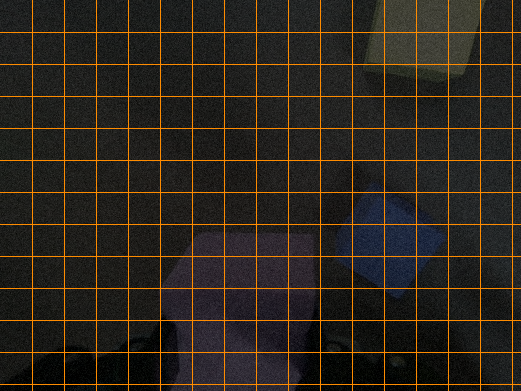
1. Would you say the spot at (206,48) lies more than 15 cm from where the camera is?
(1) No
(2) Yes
2
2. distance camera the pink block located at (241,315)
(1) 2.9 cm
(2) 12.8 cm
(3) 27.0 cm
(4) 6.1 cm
2
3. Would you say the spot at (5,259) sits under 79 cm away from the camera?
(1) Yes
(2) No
1
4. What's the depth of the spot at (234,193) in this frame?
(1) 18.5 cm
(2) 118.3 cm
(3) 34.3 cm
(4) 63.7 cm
3
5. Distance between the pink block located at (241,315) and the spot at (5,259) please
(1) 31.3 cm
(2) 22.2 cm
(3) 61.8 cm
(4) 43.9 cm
4
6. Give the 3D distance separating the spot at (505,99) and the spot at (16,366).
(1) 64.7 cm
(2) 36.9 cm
1
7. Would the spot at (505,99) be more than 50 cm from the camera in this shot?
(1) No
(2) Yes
1
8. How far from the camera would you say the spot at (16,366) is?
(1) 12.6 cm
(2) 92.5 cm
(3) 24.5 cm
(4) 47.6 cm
4
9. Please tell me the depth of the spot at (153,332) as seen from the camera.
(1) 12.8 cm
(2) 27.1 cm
1
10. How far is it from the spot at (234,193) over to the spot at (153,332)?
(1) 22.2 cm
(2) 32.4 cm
1
